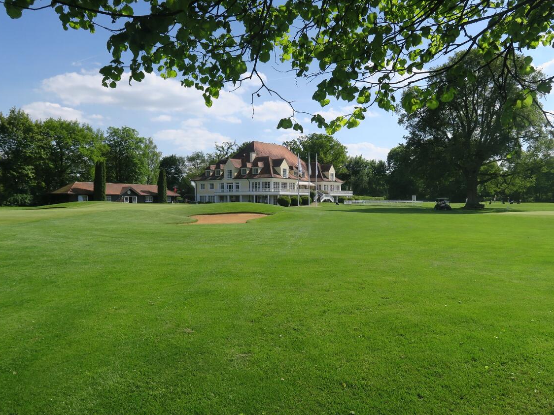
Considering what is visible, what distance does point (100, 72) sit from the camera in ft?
13.7

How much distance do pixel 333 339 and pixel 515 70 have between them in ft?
14.7

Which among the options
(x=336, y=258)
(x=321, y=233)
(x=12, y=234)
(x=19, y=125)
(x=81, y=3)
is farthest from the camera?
(x=19, y=125)

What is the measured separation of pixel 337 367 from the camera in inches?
157

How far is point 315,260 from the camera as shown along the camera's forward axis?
10.0m

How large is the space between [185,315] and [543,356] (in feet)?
15.9

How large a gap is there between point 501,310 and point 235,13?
20.1 feet

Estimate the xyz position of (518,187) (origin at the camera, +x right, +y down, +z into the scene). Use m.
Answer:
(33.81, -2.82, 48.61)

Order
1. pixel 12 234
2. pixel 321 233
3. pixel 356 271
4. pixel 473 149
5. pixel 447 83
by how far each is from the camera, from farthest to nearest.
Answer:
pixel 473 149 > pixel 321 233 > pixel 12 234 > pixel 356 271 > pixel 447 83

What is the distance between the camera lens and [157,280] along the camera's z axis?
7592mm

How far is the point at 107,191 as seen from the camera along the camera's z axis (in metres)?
70.1

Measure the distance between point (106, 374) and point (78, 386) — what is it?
0.94 ft

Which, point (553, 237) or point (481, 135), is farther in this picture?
point (481, 135)

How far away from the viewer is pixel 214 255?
10.7 meters

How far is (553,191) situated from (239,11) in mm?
98335

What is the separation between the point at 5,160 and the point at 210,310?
6797 cm

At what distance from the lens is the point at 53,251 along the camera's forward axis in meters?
10.5

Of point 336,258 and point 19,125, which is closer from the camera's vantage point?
point 336,258

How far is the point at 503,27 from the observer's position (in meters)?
5.65

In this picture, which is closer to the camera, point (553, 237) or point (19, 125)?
point (553, 237)

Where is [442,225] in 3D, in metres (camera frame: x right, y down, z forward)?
(10.37, 1.15, 21.68)

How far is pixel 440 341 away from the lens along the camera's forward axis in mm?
4560

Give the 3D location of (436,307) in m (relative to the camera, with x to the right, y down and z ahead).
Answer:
(2.69, 1.68, 5.81)
